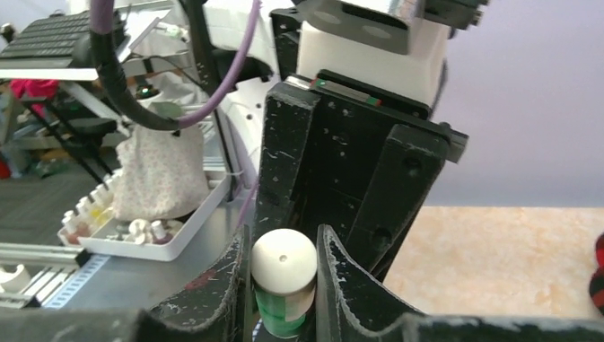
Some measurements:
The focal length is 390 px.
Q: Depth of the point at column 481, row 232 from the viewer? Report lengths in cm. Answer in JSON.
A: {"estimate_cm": 63.8}
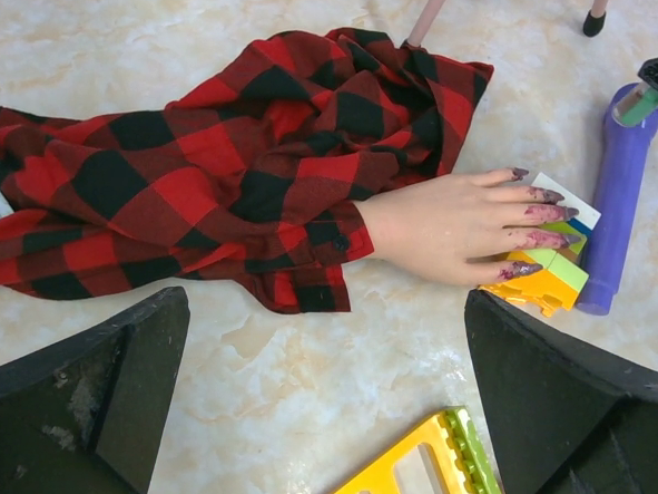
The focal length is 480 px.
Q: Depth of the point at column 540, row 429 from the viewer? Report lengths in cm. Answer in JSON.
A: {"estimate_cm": 9.8}
